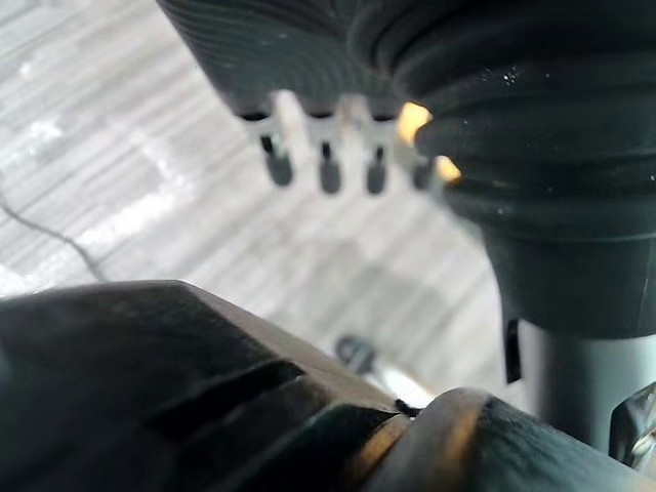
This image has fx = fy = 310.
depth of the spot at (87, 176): 609mm
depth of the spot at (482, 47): 47mm
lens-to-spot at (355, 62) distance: 71mm
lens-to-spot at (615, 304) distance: 57mm
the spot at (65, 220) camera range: 584mm
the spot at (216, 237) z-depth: 600mm
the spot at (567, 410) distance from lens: 76mm
